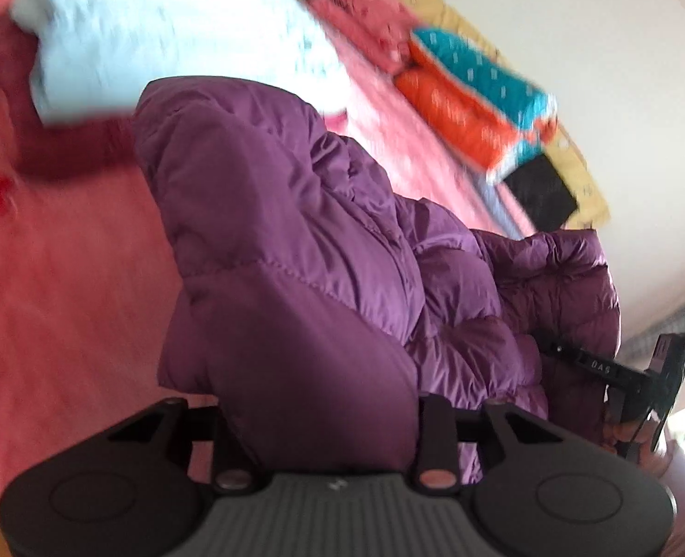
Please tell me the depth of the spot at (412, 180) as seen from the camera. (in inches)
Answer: Somewhere near 30.4 inches.
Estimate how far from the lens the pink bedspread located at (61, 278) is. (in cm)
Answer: It's 16.4 centimetres away.
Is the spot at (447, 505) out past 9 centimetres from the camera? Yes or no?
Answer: No.
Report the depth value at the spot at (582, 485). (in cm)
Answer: Its depth is about 4.7 centimetres.
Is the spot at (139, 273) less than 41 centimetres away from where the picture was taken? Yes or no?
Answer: Yes.
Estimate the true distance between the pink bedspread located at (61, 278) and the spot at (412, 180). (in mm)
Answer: 733 millimetres or so.
